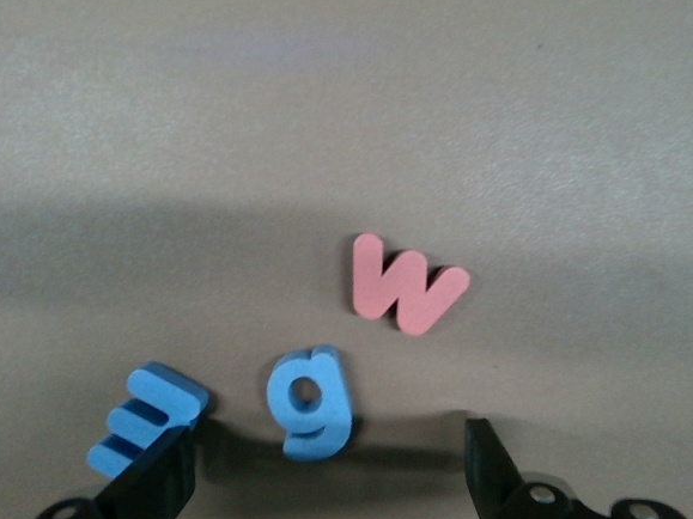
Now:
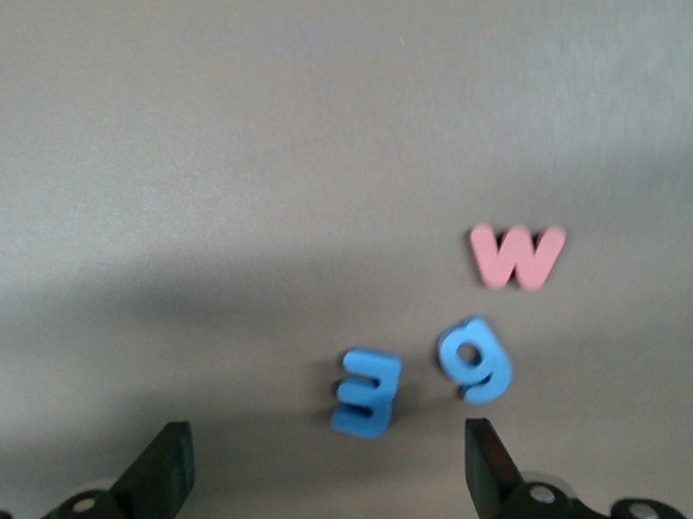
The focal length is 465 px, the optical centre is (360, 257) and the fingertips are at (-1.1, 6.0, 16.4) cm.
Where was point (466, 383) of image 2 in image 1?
[289, 430]
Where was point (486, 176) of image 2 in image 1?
[399, 176]
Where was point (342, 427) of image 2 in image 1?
[96, 464]
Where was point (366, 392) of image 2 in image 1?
[145, 426]
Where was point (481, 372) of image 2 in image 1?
[312, 422]
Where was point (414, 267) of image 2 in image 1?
[273, 261]
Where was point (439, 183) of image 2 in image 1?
[340, 162]
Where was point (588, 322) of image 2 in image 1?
[463, 395]
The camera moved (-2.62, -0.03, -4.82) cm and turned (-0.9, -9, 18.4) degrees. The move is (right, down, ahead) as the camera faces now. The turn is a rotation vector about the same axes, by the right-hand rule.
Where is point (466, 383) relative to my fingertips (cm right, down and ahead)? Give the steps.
In image 1: (289, 430)
Lens distortion: small
Corrected for the turn = (289, 430) rotated by (0.9, 9, -18.4) degrees = (418, 423)
Disparity in x = 418 - 466 = -48 px
Pixels from centre = 418 - 360 = 58 px
Depth = (focal length · move right - pixels from centre · move ahead) / disparity = (465 · (-2.62) - 58 · (-4.82)) / (-48) = (-1218.3 - (-279.56)) / (-48) = -938.74 / (-48) = 19.6 cm
Right of the camera = (x - centre x) · depth / focal length = (466 - 360) · 19.6 / 465 = 4.5 cm
Down from the camera = (y - centre y) · depth / focal length = (383 - 257) · 19.6 / 465 = 5.3 cm
Offset = (right, down, depth) - fingertips = (4.5, 5.3, 19.6) - (-1.1, 6.0, 16.4) = (5.6, -0.7, 3.2) cm
If I closed now, would that point be between the fingertips? no
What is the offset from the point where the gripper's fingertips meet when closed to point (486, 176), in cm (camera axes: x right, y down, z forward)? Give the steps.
In image 1: (399, 176)
Lens distortion: small
Corrected for the turn = (399, 176) rotated by (0.9, 9, -18.4) degrees = (443, 147)
Disparity in x = 443 - 486 = -43 px
Pixels from centre = 443 - 360 = 83 px
Depth = (focal length · move right - pixels from centre · move ahead) / disparity = (465 · (-2.62) - 83 · (-4.82)) / (-43) = (-1218.3 - (-400.06)) / (-43) = -818.24 / (-43) = 19.0 cm
Right of the camera = (x - centre x) · depth / focal length = (486 - 360) · 19.0 / 465 = 5.1 cm
Down from the camera = (y - centre y) · depth / focal length = (176 - 257) · 19.0 / 465 = -3.3 cm
Offset = (right, down, depth) - fingertips = (5.1, -3.3, 19.0) - (-1.1, 6.0, 16.4) = (6.2, -9.3, 2.6) cm
If I closed now, would that point be between the fingertips? no
